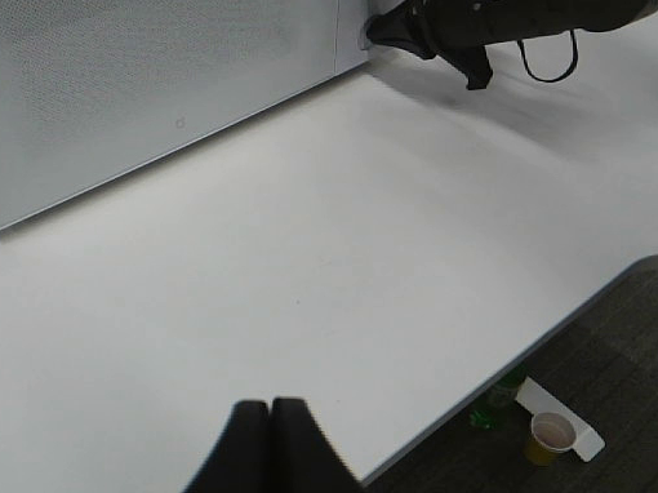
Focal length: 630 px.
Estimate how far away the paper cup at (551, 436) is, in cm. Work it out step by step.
Real span ≈ 9.6 cm
Edge pixels: (544, 466), (557, 414)
Apparent span = √((557 − 544)² + (466 − 414)²) = 54 px
Distance = focal length × real span ÷ apparent span = 630 × 9.6 ÷ 54 = 112.0 cm
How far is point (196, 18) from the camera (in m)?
0.50
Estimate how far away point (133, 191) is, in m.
0.55
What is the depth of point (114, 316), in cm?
46.0
